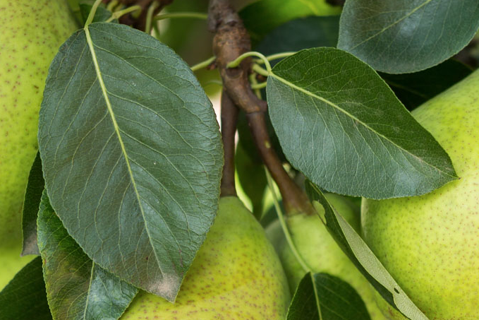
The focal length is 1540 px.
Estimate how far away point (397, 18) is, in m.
0.450
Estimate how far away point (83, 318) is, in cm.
41.8
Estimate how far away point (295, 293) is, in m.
0.444
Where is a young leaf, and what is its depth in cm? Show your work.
Location: (131, 154)
Edge pixels: (98, 24), (166, 297)
Apparent size = sqrt((166 - 98)^2 + (297 - 24)^2) = 281 px
Physical size ≈ 7.5 cm
Distance = focal length * physical size / apparent size = 1540 * 7.5 / 281 = 41.1 cm
